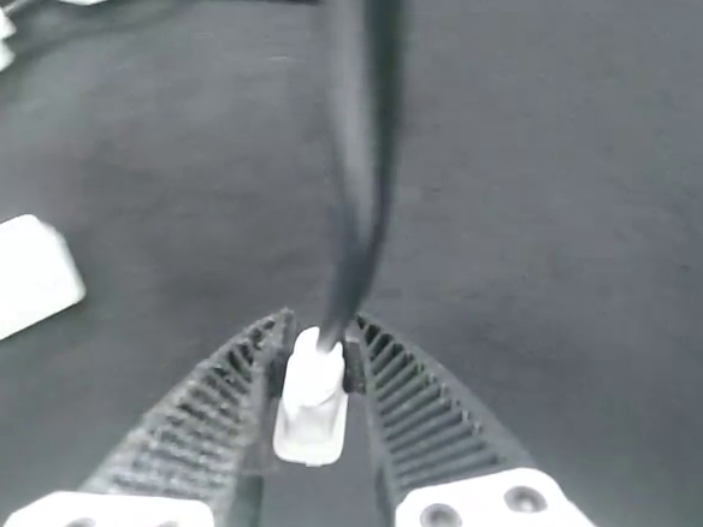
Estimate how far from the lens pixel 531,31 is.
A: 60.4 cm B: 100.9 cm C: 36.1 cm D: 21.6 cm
D

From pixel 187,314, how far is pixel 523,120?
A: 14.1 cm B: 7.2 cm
A

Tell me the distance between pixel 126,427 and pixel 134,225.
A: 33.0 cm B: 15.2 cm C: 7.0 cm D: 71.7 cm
C

